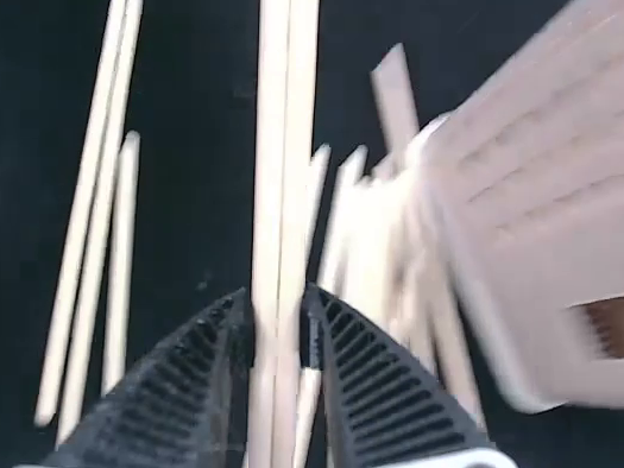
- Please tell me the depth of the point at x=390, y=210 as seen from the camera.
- 24.9 centimeters
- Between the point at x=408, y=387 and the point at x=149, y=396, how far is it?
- 4.6 centimeters
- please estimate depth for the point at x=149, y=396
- 9.4 centimeters
